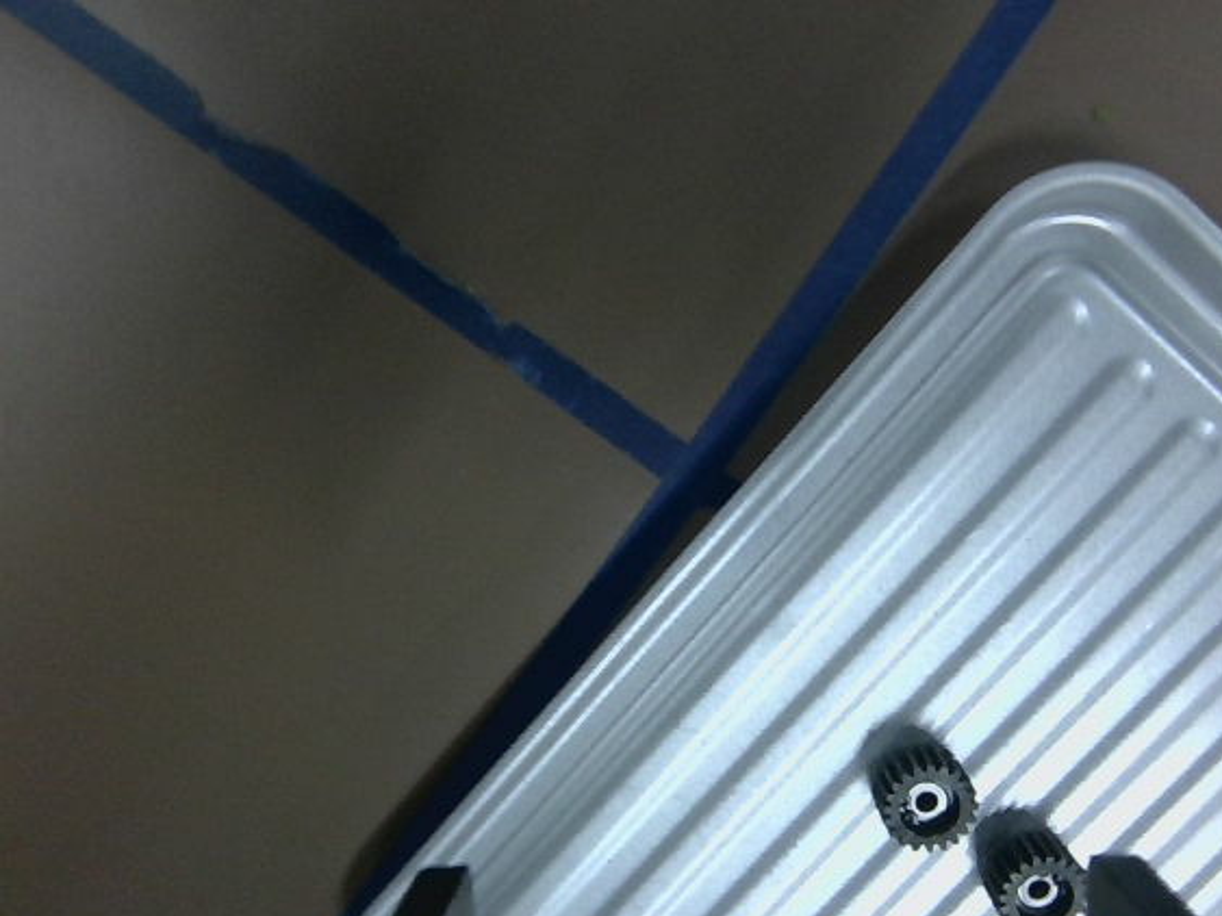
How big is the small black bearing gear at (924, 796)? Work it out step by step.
Physical size ≈ 2.3 cm
Endpoints: (900, 747), (947, 842)
Size in pixels = √((947 − 900)² + (842 − 747)²) = 106 px
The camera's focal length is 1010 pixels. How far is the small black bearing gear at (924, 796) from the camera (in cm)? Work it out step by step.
Distance from the camera = focal length × physical size ÷ size in pixels = 1010 × 2.3 ÷ 106 = 21.9 cm
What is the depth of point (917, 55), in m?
0.21
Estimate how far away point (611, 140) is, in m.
0.22
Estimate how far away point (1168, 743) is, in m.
0.24
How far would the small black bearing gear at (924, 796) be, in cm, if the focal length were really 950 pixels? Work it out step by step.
Distance from the camera = focal length × physical size ÷ size in pixels = 950 × 2.3 ÷ 106 = 20.6 cm
